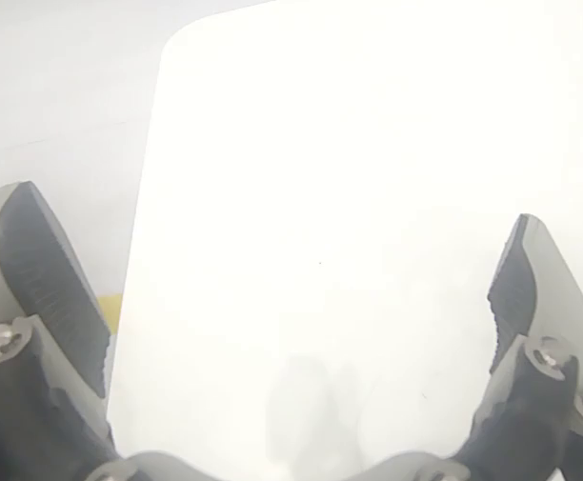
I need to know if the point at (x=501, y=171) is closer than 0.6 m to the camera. Yep.
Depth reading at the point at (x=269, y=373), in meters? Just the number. 0.250
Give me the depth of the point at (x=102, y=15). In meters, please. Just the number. 1.901
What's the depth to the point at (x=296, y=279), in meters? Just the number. 0.275
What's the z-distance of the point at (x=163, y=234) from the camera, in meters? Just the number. 0.312
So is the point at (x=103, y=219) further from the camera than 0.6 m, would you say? Yep.
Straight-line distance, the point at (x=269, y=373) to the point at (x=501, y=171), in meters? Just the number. 0.188
